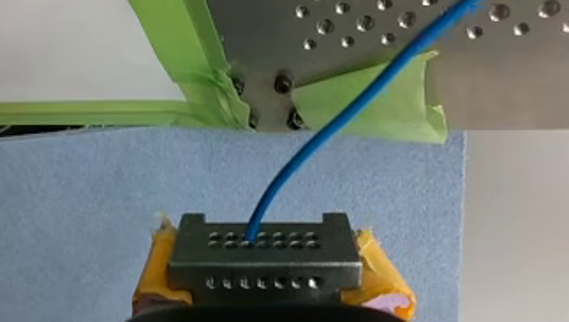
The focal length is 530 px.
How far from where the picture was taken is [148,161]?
15.86 inches

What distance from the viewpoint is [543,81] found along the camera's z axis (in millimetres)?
279

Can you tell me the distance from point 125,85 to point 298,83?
120 millimetres

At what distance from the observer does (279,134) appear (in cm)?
36.7

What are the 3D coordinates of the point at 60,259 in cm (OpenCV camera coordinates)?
(-20.9, 9.2, 48.4)

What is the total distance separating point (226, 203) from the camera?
421mm

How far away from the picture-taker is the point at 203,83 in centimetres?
33.0

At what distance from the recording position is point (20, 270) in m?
0.498

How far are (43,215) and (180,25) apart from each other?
25.1cm

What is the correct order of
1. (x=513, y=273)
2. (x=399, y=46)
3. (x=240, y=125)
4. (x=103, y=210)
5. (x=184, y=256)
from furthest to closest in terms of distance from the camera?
(x=513, y=273) > (x=103, y=210) > (x=240, y=125) > (x=399, y=46) > (x=184, y=256)

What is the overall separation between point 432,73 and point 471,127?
0.047 m

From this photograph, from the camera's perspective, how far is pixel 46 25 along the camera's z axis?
0.320 meters

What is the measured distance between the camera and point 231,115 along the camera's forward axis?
1.125 ft

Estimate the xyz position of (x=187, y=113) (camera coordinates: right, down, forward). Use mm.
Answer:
(-66, -33, 361)

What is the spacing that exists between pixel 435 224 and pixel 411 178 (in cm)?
5.3

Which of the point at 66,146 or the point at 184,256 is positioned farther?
the point at 66,146

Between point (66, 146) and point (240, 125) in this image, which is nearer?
point (240, 125)

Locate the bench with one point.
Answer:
[273,20]
